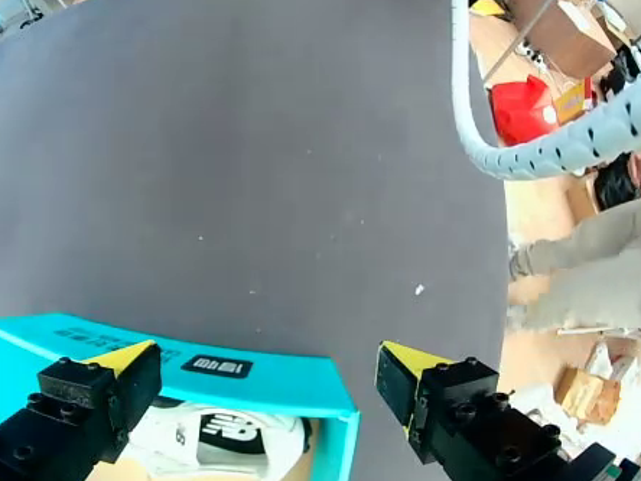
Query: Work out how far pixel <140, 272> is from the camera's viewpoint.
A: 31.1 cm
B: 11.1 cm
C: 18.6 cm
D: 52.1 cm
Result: A
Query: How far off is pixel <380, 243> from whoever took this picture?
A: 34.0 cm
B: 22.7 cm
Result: A
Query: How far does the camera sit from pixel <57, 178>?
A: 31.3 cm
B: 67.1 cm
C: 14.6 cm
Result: A
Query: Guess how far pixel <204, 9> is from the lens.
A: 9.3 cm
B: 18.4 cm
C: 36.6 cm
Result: C
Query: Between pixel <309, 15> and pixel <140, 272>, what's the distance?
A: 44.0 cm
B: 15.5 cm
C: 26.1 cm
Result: A
